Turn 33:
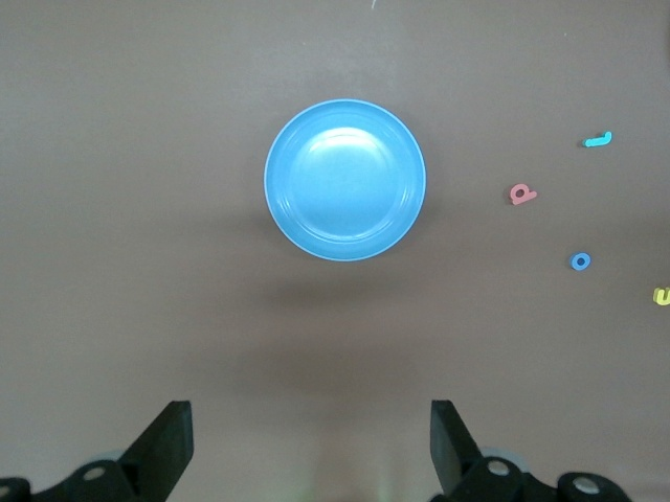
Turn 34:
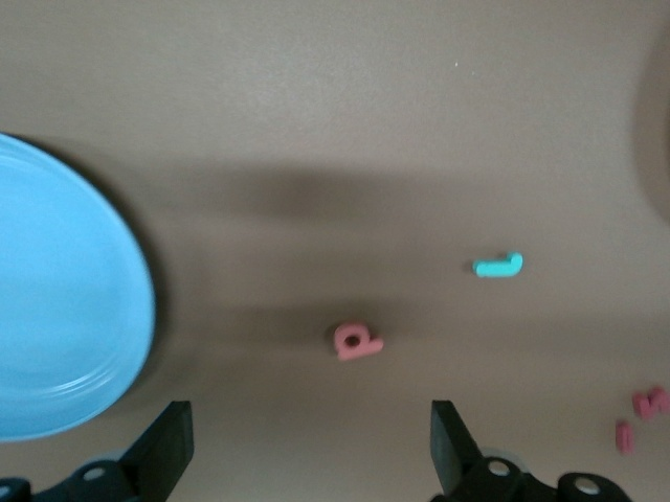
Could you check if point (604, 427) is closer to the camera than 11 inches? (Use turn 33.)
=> No
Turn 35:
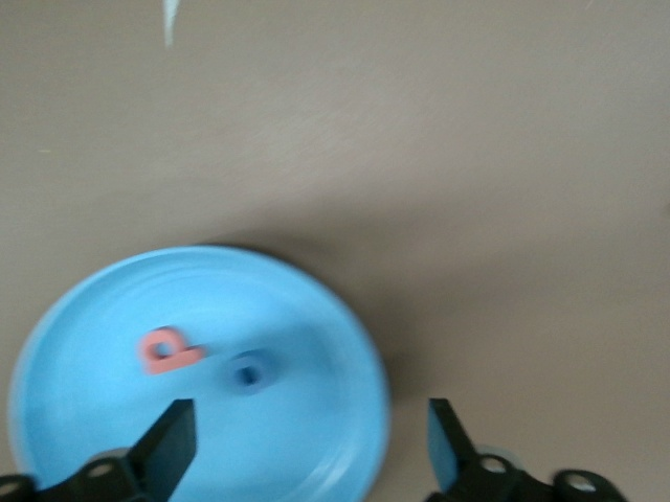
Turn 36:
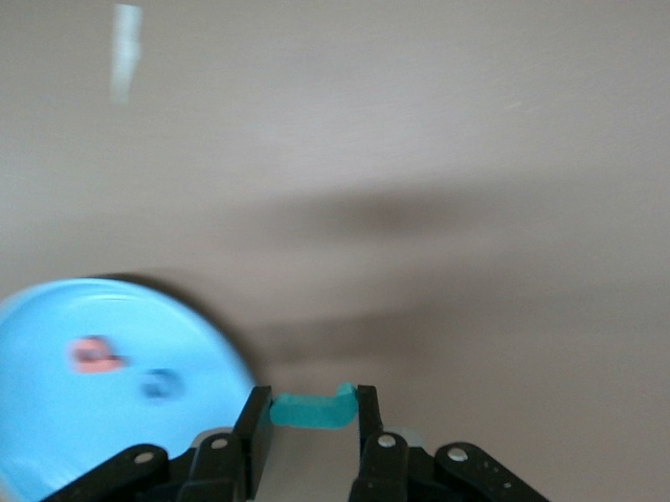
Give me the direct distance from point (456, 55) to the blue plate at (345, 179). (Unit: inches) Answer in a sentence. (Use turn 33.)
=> From point (456, 55) to the blue plate at (345, 179) it is 7.7 inches.
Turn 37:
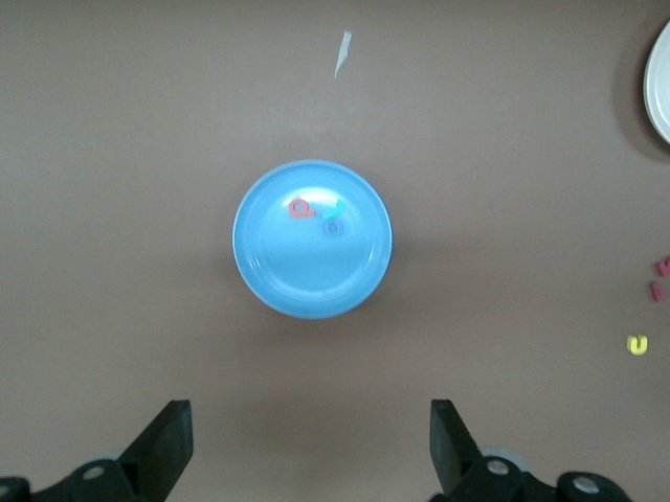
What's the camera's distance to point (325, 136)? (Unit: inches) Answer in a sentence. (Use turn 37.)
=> The estimated depth of point (325, 136) from the camera is 19.8 inches.
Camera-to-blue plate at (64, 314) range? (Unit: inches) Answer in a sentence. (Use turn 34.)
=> The z-distance from the camera to the blue plate at (64, 314) is 10.2 inches.
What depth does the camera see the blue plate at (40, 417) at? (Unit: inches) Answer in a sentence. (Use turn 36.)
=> Along the camera's viewing axis, the blue plate at (40, 417) is 11.1 inches out.
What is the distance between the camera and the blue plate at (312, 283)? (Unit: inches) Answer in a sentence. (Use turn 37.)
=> The estimated depth of the blue plate at (312, 283) from the camera is 20.9 inches.
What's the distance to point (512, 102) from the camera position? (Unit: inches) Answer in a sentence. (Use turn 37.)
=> The camera depth at point (512, 102) is 19.9 inches.
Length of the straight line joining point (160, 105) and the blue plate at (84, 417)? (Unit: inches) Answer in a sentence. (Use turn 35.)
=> The segment joining point (160, 105) and the blue plate at (84, 417) has a length of 7.1 inches.
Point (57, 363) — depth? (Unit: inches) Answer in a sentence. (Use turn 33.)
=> Relative to the camera, point (57, 363) sits at a depth of 22.8 inches.
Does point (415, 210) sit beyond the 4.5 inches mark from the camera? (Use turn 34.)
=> Yes
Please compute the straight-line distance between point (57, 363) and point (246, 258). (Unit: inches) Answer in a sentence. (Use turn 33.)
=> The distance from point (57, 363) to point (246, 258) is 12.7 inches.
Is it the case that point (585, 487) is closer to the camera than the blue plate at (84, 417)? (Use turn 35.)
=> Yes
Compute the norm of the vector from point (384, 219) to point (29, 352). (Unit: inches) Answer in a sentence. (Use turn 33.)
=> The distance separating point (384, 219) and point (29, 352) is roughly 21.2 inches.
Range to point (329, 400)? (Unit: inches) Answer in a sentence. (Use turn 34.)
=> The picture puts point (329, 400) at a depth of 12.0 inches.
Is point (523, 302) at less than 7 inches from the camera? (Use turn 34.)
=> No
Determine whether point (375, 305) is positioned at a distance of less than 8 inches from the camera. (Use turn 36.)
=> No
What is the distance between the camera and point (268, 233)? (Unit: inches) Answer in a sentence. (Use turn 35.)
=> The depth of point (268, 233) is 9.0 inches.
